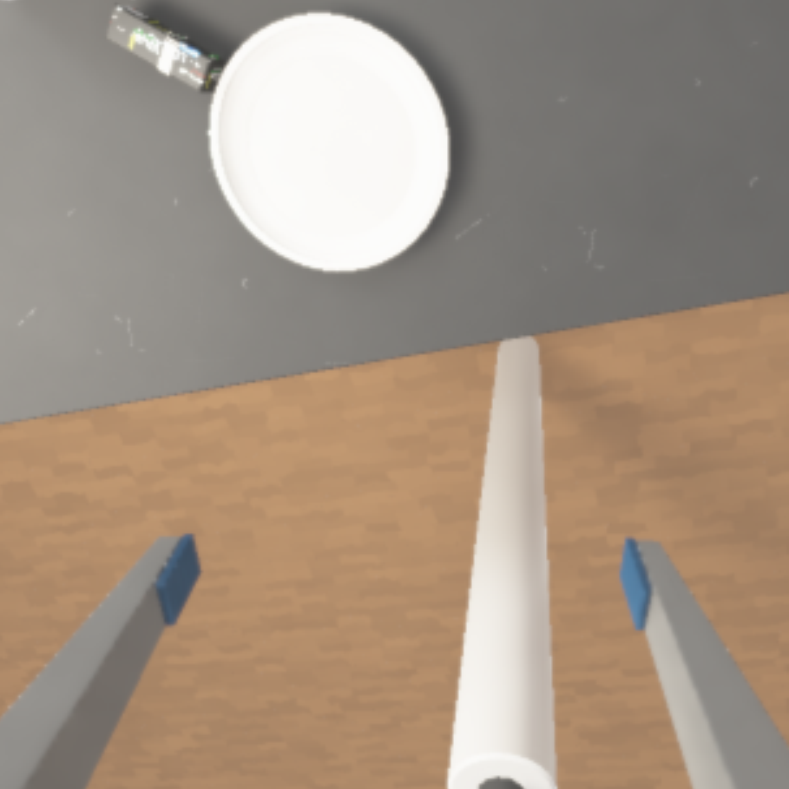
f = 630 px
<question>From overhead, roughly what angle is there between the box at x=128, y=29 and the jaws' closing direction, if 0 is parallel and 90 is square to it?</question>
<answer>28 deg</answer>
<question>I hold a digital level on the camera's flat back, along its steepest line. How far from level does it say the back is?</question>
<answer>29 deg</answer>
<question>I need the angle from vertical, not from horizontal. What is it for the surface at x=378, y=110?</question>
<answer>90 deg</answer>
